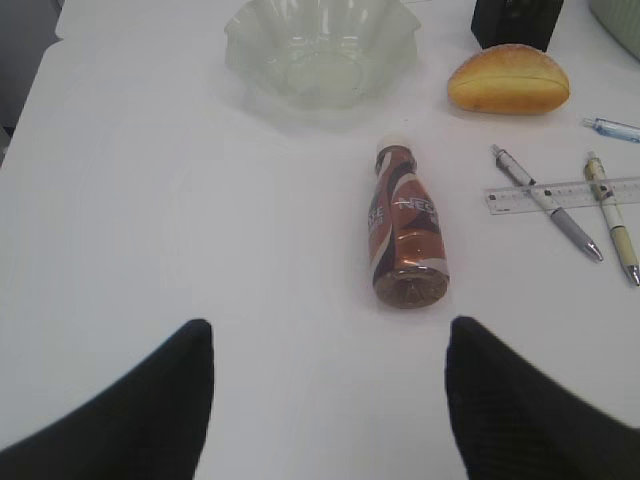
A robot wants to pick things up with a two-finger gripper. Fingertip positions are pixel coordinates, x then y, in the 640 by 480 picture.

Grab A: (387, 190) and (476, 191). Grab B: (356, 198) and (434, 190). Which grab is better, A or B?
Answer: B

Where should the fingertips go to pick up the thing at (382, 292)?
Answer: [[355, 210], [439, 207]]

